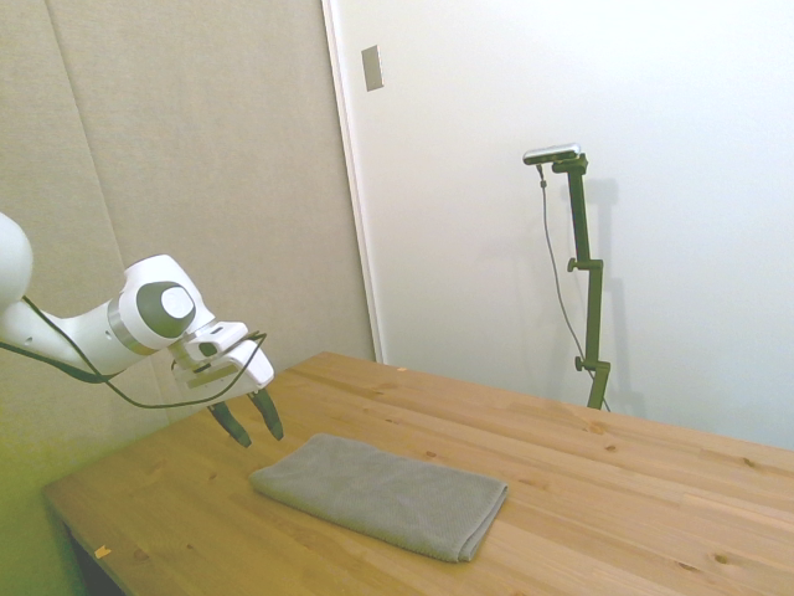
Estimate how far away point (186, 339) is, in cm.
75.7
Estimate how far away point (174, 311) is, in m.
0.686
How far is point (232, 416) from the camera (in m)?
0.856
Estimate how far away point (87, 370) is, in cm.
67.6
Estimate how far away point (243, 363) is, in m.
0.745
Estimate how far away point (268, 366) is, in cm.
77.5
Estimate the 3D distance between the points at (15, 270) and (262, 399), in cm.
39.9
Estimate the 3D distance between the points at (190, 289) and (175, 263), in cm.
4.8
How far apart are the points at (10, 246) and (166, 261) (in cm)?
28.1
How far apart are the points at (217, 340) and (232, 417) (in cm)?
18.7
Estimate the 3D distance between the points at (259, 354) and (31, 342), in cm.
29.0
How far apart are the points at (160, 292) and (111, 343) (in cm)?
9.3
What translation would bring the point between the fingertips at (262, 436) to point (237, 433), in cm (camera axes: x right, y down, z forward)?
-4.6, -0.2, 1.0
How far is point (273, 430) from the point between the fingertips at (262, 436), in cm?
5.1
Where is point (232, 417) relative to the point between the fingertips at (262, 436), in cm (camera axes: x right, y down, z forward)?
-5.5, -2.9, 1.2
